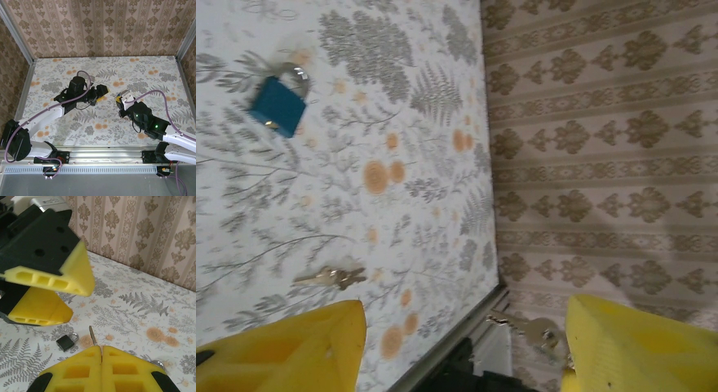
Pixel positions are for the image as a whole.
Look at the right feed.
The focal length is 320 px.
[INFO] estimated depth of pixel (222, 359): 2.5 inches
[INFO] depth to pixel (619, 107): 23.6 inches
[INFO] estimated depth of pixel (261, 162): 10.1 inches
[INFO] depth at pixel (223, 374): 2.3 inches
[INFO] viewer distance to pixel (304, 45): 11.5 inches
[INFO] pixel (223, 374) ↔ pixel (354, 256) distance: 11.5 inches
